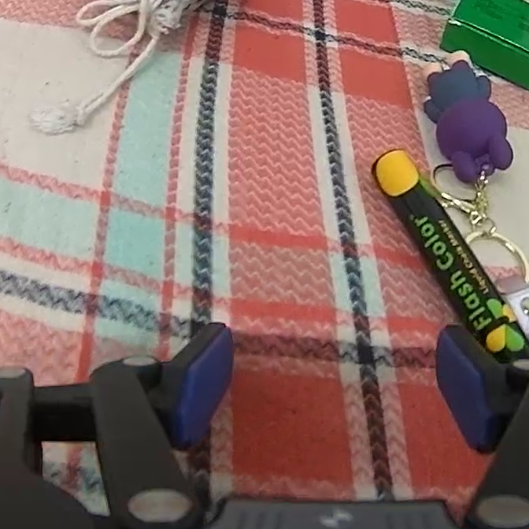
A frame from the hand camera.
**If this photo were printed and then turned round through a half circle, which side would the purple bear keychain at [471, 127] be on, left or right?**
left

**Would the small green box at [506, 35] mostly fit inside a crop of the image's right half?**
yes

